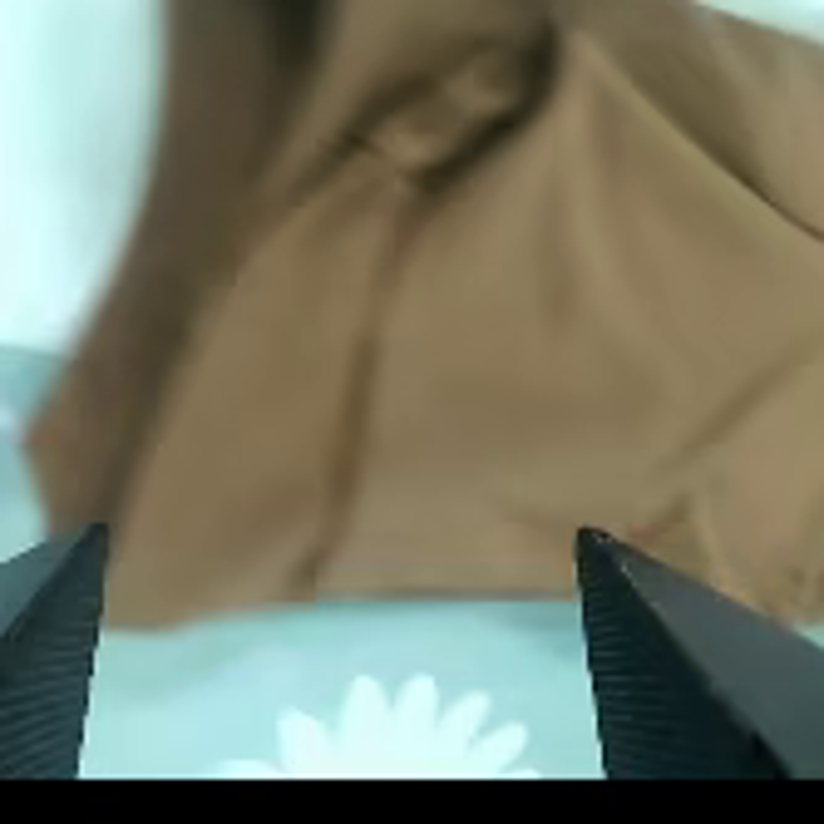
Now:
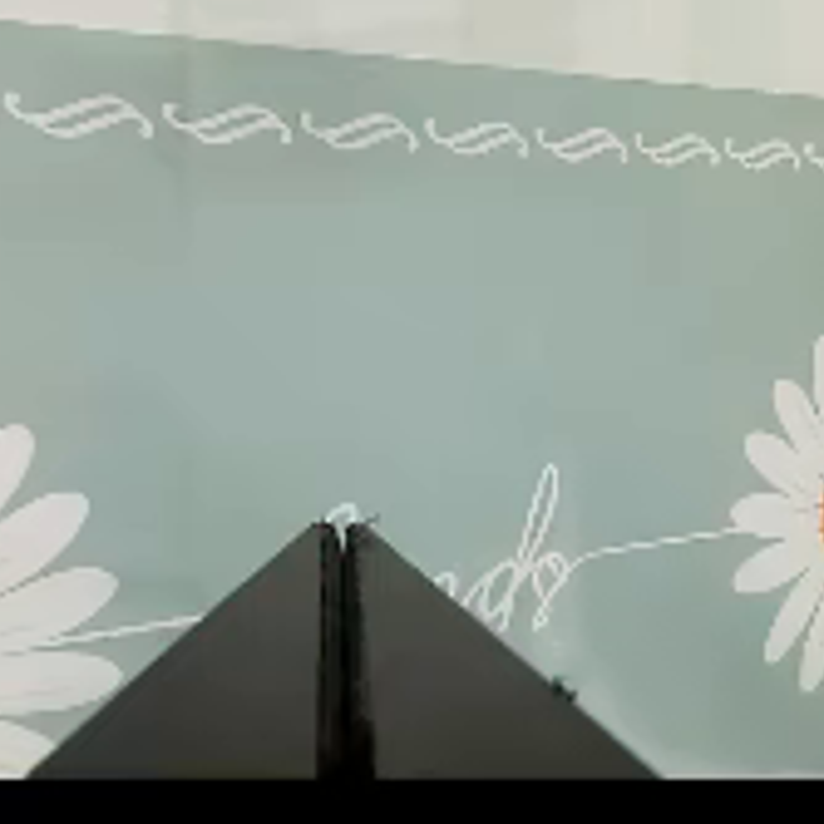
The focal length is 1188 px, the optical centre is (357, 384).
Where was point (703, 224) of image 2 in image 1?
out of view
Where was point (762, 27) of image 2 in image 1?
out of view
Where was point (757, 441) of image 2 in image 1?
out of view
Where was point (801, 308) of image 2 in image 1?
out of view
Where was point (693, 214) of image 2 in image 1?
out of view
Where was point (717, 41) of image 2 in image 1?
out of view
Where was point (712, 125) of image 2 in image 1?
out of view
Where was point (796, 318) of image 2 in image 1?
out of view
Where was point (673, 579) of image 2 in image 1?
out of view
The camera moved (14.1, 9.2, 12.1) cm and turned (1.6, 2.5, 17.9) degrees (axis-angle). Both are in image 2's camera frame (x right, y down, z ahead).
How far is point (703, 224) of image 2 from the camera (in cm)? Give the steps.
Same point in image 1: out of view, so can't triangulate
Estimated depth: about 35.0 cm
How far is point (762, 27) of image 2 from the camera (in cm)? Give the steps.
Same point in image 1: out of view, so can't triangulate
Estimated depth: about 35.7 cm
